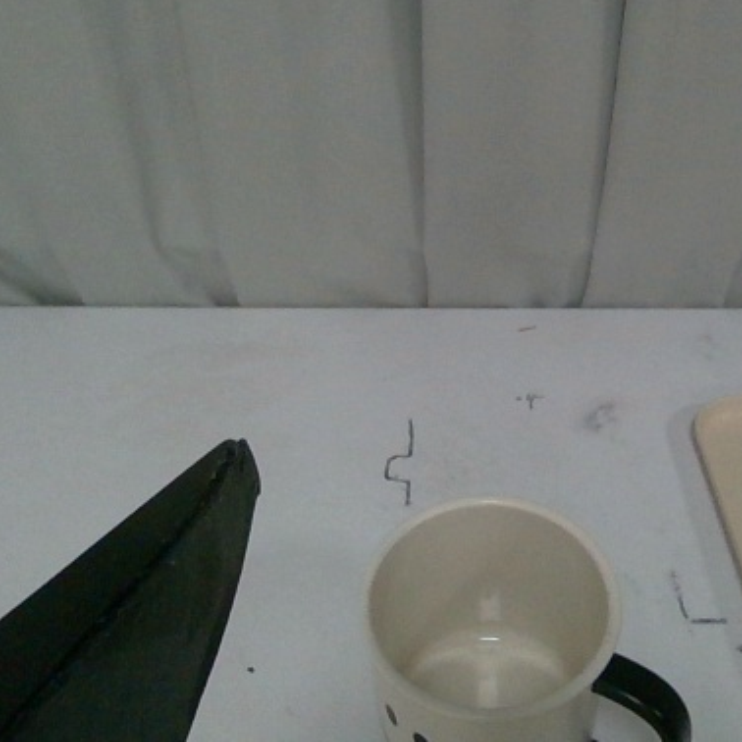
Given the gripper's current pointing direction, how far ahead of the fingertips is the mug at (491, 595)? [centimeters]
15.5 centimeters

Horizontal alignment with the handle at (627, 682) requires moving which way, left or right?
right

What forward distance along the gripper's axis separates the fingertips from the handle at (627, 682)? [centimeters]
8.7 centimeters

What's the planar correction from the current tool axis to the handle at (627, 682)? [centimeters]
right: 3.9 centimeters and down: 18.6 centimeters

